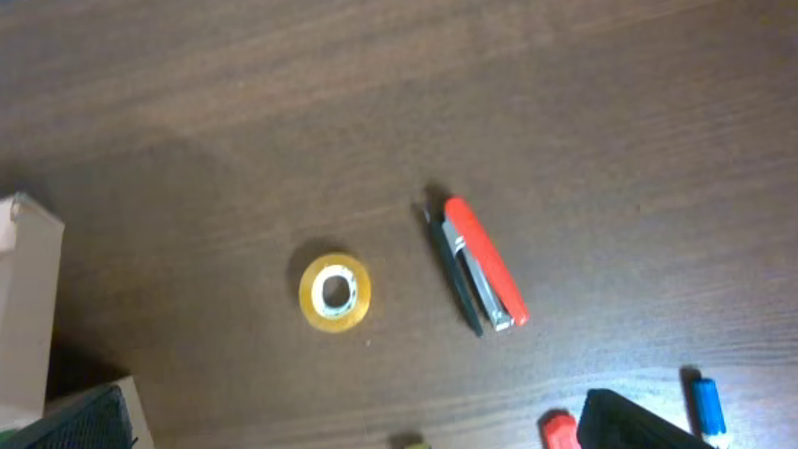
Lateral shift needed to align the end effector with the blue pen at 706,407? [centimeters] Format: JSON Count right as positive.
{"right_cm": 25.0}
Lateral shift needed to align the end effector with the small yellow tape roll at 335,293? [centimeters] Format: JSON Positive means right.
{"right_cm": -1.9}
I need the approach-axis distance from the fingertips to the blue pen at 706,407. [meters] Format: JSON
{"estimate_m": 0.184}
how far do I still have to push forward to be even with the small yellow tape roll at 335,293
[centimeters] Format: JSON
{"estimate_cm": 24.1}
